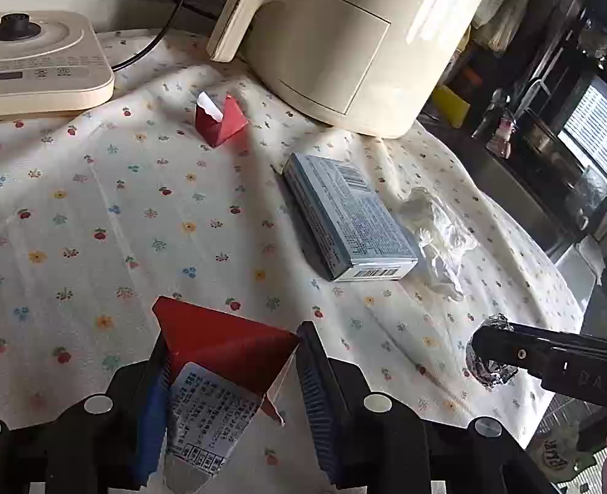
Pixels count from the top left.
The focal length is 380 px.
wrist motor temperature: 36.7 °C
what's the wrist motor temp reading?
36.7 °C
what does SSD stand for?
solid-state drive
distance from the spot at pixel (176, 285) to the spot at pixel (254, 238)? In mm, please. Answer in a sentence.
From the spot at pixel (176, 285) to the spot at pixel (254, 238) it is 62mm.
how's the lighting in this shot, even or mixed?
mixed, bright spots and dark shadows
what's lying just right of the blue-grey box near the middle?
It's a crumpled white piece of what looks like tissue or thin wrapping.
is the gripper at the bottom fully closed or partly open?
partly open, around a red piece
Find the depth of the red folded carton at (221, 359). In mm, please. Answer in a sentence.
Measured from the camera, the red folded carton at (221, 359) is 100mm away.
